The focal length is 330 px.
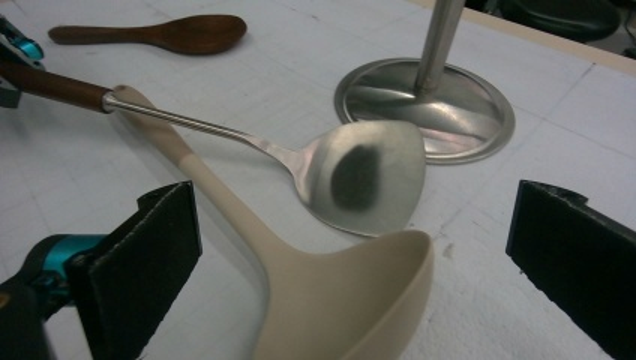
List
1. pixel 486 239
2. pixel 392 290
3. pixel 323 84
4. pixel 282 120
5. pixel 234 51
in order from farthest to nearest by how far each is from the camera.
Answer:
pixel 234 51 > pixel 323 84 > pixel 282 120 > pixel 486 239 > pixel 392 290

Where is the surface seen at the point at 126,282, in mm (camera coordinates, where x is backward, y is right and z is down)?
(-62, -37, 20)

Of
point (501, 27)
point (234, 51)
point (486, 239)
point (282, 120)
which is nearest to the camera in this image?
point (486, 239)

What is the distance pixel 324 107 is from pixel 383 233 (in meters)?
0.13

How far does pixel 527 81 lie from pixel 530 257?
27.6cm

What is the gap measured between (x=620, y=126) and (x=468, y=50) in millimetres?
149

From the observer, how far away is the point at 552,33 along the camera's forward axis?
90.2 cm

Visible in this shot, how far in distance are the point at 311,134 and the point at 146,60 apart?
207mm

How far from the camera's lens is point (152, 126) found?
234mm

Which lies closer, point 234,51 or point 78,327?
point 78,327

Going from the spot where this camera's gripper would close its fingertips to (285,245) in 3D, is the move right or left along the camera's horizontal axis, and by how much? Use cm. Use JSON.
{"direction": "left", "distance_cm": 2.6}

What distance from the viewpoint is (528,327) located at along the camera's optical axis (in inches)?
6.09

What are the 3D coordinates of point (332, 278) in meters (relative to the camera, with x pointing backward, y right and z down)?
(-0.154, 0.007, 0.046)

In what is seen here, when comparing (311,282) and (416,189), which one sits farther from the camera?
(416,189)

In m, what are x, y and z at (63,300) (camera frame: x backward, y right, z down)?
(-0.060, -0.047, 0.023)

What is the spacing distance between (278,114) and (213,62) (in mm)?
114

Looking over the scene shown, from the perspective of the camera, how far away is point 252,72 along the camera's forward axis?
1.023ft

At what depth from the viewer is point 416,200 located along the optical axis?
20.6cm

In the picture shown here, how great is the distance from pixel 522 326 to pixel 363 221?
0.307 ft

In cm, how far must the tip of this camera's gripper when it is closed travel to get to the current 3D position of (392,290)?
3.5

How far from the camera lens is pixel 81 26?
0.36 meters

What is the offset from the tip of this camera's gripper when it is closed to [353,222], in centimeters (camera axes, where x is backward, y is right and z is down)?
(-8.2, 1.2, 1.7)

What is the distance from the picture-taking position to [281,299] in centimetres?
15.3

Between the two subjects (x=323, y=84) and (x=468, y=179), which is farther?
(x=323, y=84)

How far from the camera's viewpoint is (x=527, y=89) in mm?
289

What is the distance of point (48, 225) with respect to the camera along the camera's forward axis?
0.20 metres

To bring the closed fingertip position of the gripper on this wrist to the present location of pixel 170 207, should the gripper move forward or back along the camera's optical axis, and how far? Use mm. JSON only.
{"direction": "back", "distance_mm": 36}
